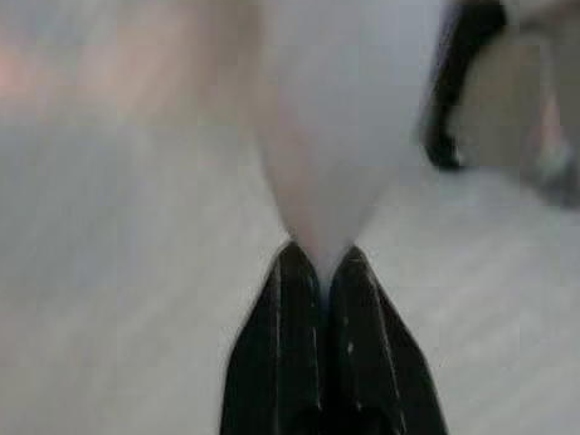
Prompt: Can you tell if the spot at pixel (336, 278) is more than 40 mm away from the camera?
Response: yes

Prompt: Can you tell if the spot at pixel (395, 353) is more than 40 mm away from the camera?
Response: yes

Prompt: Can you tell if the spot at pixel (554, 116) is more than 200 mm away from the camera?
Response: yes

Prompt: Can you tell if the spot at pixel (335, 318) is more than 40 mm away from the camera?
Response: yes

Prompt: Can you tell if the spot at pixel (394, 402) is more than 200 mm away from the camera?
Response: no

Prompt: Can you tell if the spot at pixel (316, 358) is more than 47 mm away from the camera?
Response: yes

